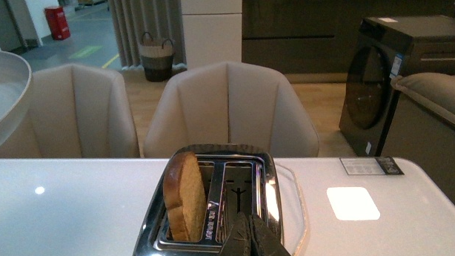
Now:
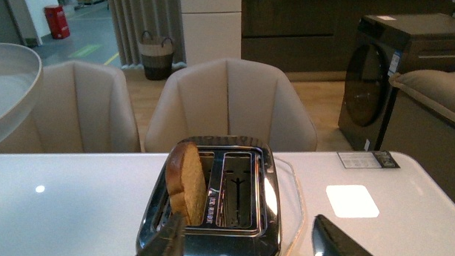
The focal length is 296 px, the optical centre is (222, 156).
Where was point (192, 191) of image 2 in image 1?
[191, 203]
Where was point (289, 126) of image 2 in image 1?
[290, 131]
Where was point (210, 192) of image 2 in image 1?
[209, 205]
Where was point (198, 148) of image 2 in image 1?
[198, 158]
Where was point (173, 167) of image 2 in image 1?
[170, 180]
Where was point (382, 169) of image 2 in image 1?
[386, 176]
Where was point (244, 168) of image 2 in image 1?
[245, 178]
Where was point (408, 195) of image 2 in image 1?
[413, 203]
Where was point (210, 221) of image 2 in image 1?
[209, 237]
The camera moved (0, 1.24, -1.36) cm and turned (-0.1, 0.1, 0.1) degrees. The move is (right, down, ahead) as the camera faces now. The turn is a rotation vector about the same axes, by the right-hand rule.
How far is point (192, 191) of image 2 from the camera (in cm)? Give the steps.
Match in image 1: (191, 203)
Lens distortion: small
With the camera's turn undone = (191, 203) rotated by (0.1, -0.1, -0.1) degrees = (191, 203)
Parallax in y = 203 - 191 = 12 px
Pixels from centre = 203 - 156 = 47 px
Depth = (focal length * move down - pixels from centre * move ahead) / parallax = (296 * 1.24 - 47 * (-1.36)) / 12 = (367.04 - (-63.92)) / 12 = 430.96 / 12 = 35.9 cm
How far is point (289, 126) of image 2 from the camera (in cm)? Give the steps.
Match in image 1: (290, 131)
Lens distortion: small
With the camera's turn undone = (290, 131) rotated by (0.1, -0.1, -0.1) degrees = (289, 130)
Parallax in y = 130 - 126 = 4 px, too small to triangulate
Depth by eye: about 87.0 cm
